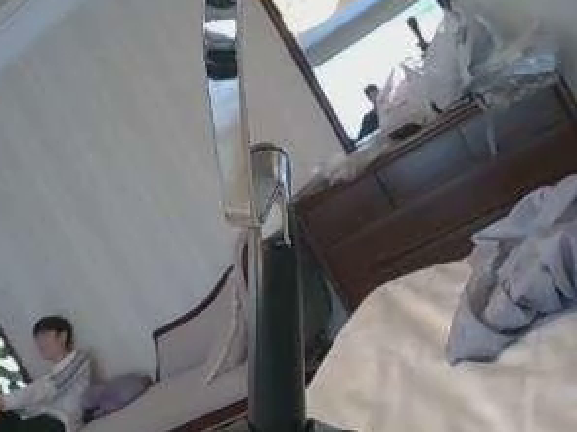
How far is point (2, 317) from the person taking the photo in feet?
13.778

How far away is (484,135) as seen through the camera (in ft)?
9.273

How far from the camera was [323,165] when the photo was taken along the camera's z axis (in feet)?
11.174

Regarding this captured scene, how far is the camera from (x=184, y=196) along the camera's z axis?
3727mm

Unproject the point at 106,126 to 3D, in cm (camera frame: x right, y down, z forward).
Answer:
(-90.2, -44.2, 378.5)

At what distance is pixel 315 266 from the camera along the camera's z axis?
3398mm

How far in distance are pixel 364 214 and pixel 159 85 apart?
4.156 ft

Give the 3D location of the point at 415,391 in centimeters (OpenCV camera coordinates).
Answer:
(15.4, 21.6, 93.4)

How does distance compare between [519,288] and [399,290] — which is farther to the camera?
[399,290]

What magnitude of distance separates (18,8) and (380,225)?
6.985 ft

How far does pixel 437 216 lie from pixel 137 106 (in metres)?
1.596

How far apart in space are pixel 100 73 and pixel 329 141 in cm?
119.9

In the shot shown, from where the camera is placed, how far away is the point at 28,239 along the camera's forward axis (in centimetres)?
405.1

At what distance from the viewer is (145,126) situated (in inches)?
146.49

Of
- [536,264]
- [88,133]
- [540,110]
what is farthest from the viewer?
[88,133]

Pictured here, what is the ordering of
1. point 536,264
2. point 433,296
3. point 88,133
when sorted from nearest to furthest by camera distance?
1. point 536,264
2. point 433,296
3. point 88,133

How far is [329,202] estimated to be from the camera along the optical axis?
10.032ft

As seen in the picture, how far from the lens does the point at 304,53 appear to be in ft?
11.118

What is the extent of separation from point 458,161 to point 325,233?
585 millimetres

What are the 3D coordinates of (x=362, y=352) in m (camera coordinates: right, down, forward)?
(0.120, 0.225, 1.250)

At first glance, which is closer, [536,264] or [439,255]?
[536,264]

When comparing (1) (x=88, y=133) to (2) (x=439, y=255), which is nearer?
(2) (x=439, y=255)

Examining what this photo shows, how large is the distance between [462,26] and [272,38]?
90.5 cm
